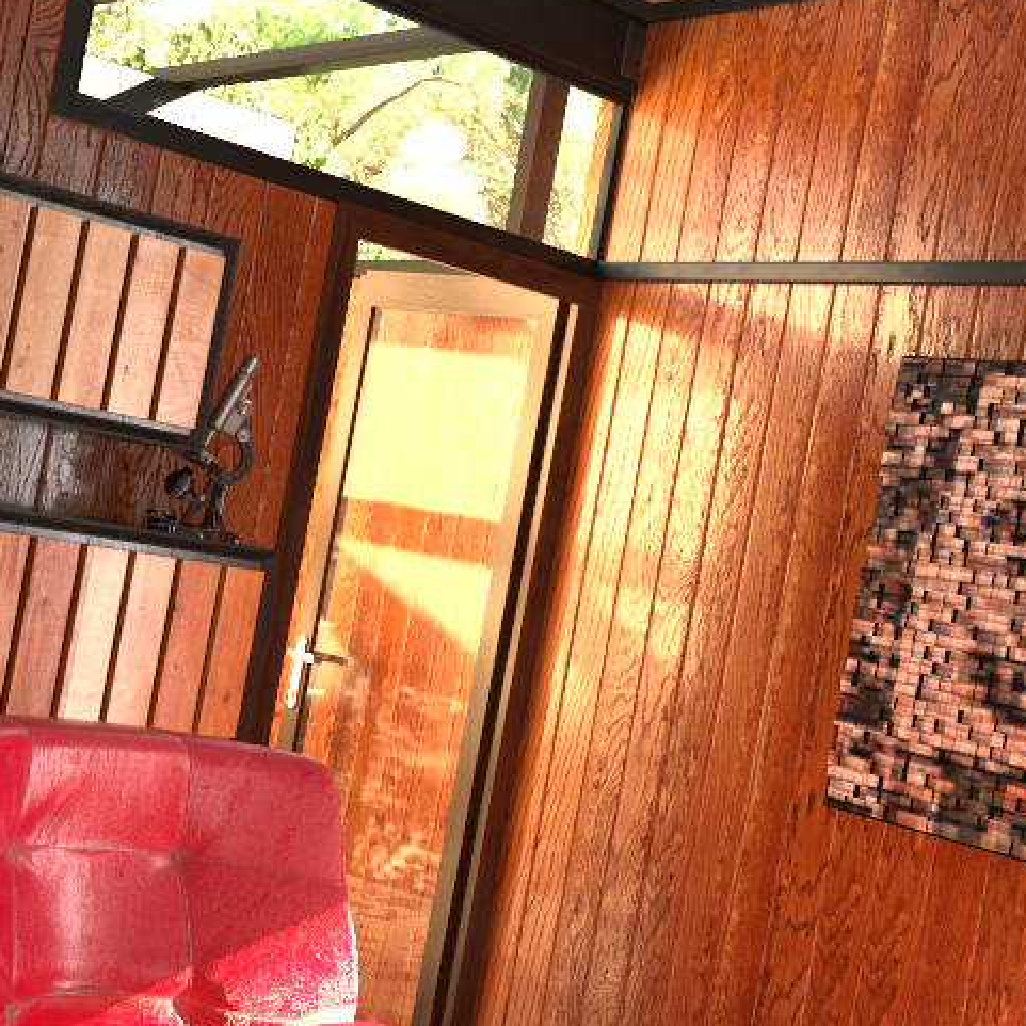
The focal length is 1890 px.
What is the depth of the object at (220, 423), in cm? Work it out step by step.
Edges: (249, 353), (217, 540)
Physical size ≈ 35.2 cm
Size in the image = √((249 − 217)² + (540 − 353)²) = 190 px
Distance from the camera = focal length × physical size / size in the image = 1890 × 35.2 / 190 = 350.1 cm
